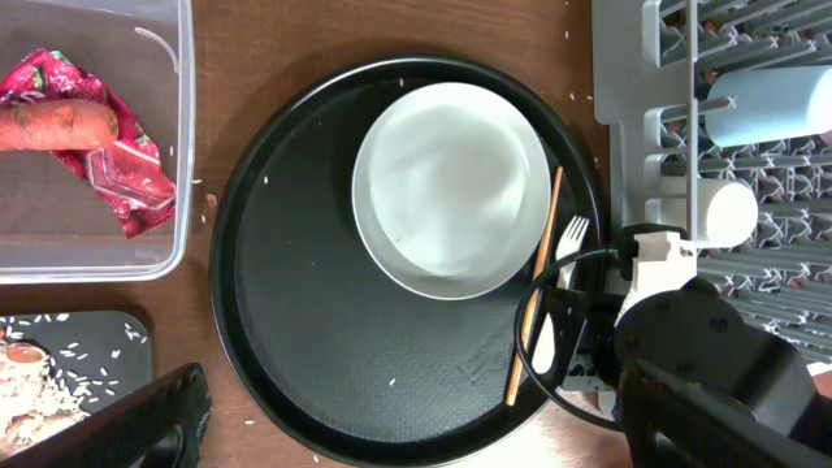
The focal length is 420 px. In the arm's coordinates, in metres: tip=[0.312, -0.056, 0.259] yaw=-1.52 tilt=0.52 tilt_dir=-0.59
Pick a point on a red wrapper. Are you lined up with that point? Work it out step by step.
Red wrapper: at (130, 182)
Going straight down, the gripper lands at: (311, 259)
Gap right in the image ≈ -0.125 m
Gap up in the image ≈ 0.059 m
Image right, in the arm's axes = (cos(yaw), sin(yaw)) = (cos(-1.52), sin(-1.52)) = (0.051, -0.999)
Image up, in the arm's axes = (-sin(yaw), cos(yaw)) = (0.999, 0.051)
Move = gap right * image right + gap up * image up = -0.125 * (0.051, -0.999) + 0.059 * (0.999, 0.051) = (0.053, 0.128) m
New position = tip + move = (0.312, -0.056) + (0.053, 0.128) = (0.365, 0.072) m
Distance to move = sqrt(0.053^2 + 0.128^2) = 0.139 m
Lined up (within 0.02 m)? 0.139 >= 0.02, so no
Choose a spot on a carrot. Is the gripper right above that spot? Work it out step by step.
Carrot: at (53, 124)
Going straight down, the gripper lands at: (311, 259)
Gap right in the image ≈ -0.160 m
Gap up in the image ≈ 0.093 m
Image right, in the arm's axes = (cos(yaw), sin(yaw)) = (cos(-1.52), sin(-1.52)) = (0.051, -0.999)
Image up, in the arm's axes = (-sin(yaw), cos(yaw)) = (0.999, 0.051)
Move = gap right * image right + gap up * image up = -0.160 * (0.051, -0.999) + 0.093 * (0.999, 0.051) = (0.085, 0.165) m
New position = tip + move = (0.312, -0.056) + (0.085, 0.165) = (0.397, 0.109) m
Distance to move = sqrt(0.085^2 + 0.165^2) = 0.186 m
Lined up (within 0.02 m)? 0.186 >= 0.02, so no
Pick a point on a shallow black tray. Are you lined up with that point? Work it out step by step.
Shallow black tray: at (112, 345)
Going straight down, the gripper lands at: (311, 259)
Gap right in the image ≈ -0.142 m
Gap up in the image ≈ -0.058 m
Image right, in the arm's axes = (cos(yaw), sin(yaw)) = (cos(-1.52), sin(-1.52)) = (0.051, -0.999)
Image up, in the arm's axes = (-sin(yaw), cos(yaw)) = (0.999, 0.051)
Move = gap right * image right + gap up * image up = -0.142 * (0.051, -0.999) + (-0.058) * (0.999, 0.051) = (-0.065, 0.139) m
New position = tip + move = (0.312, -0.056) + (-0.065, 0.139) = (0.247, 0.083) m
Distance to move = sqrt((-0.065)^2 + 0.139^2) = 0.153 m
Lined up (within 0.02 m)? 0.153 >= 0.02, so no
